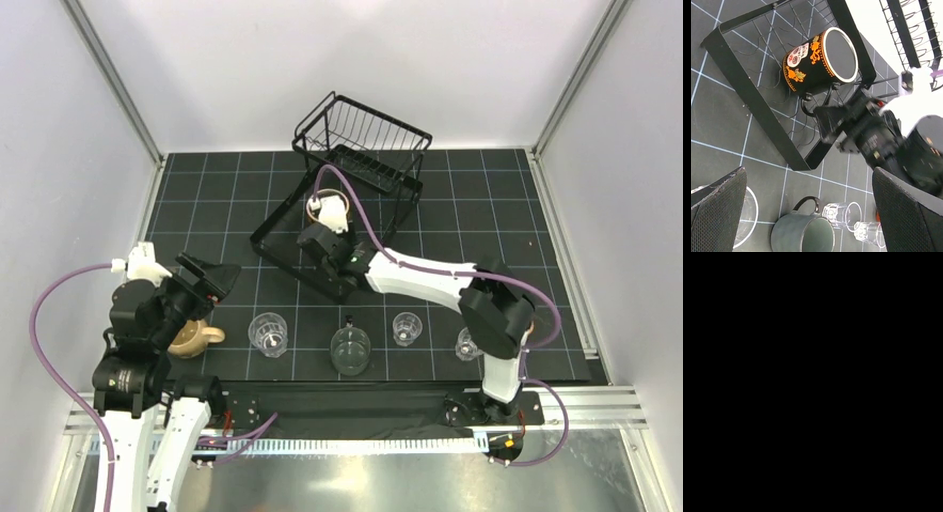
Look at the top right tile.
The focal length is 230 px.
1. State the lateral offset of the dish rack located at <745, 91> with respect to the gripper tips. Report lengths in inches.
Left: 4.1 in.
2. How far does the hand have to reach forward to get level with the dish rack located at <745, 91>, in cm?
~22.3 cm.
